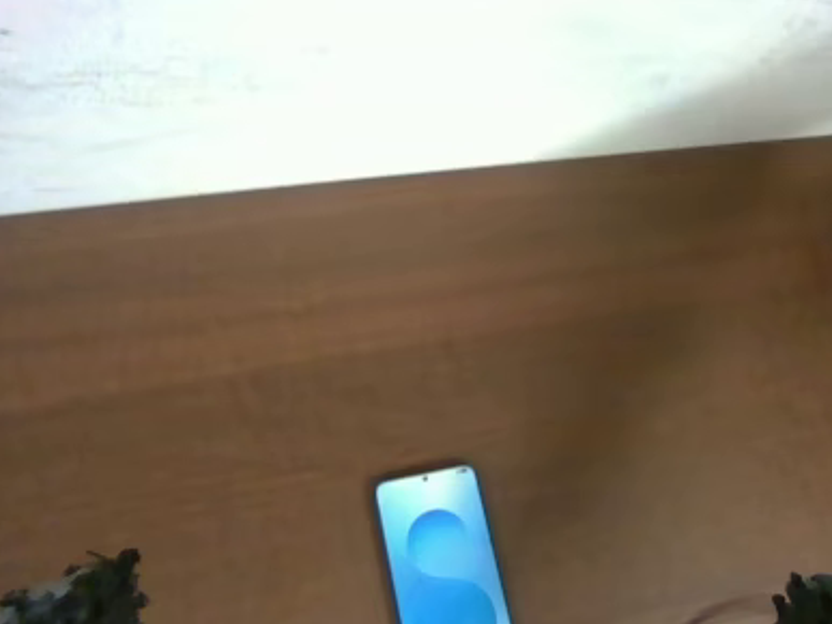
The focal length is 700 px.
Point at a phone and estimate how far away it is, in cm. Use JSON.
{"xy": [433, 517], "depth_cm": 48.9}
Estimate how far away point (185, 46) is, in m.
0.410
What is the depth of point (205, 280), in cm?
52.5
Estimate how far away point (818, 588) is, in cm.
9.2
